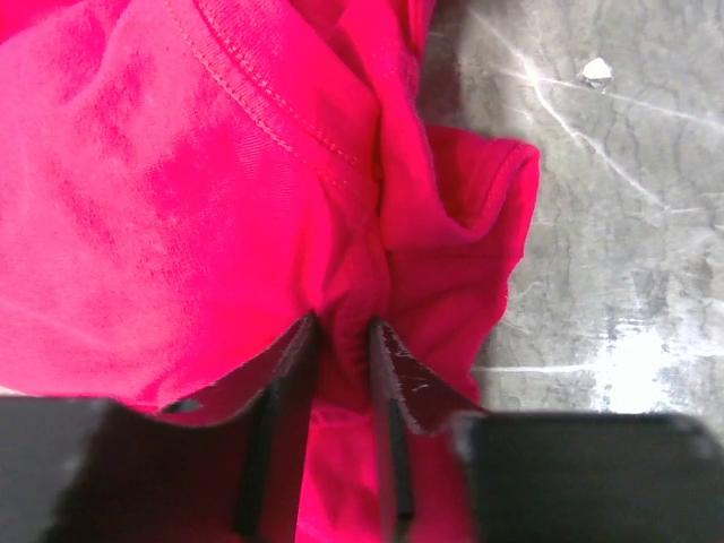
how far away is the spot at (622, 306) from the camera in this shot 0.130 meters
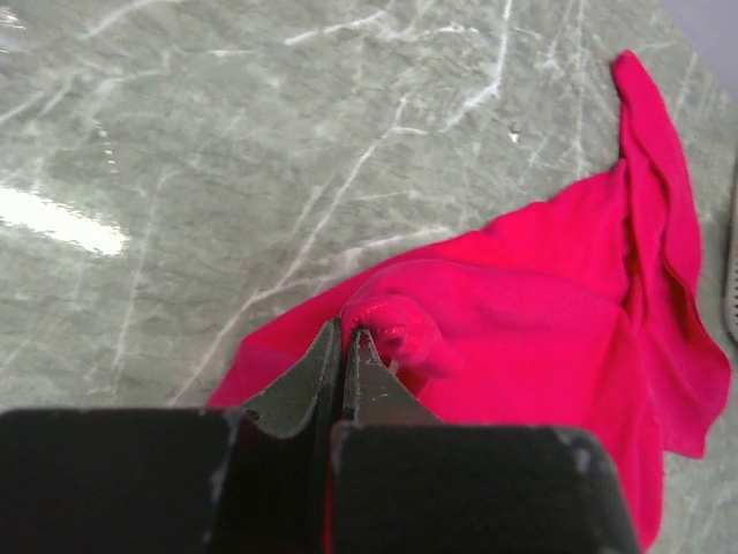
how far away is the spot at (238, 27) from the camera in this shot 0.245 meters
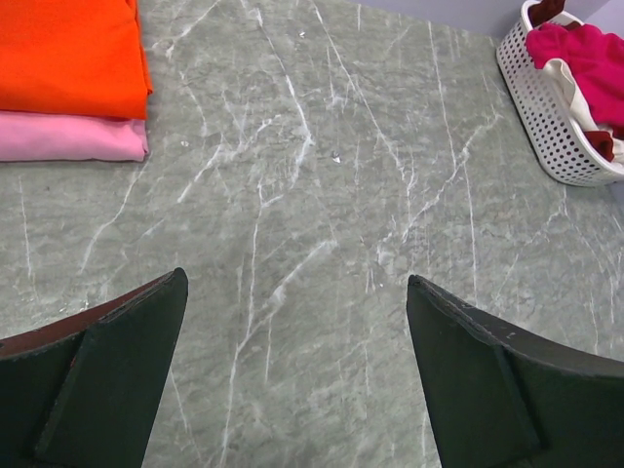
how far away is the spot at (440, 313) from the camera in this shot 0.110 meters
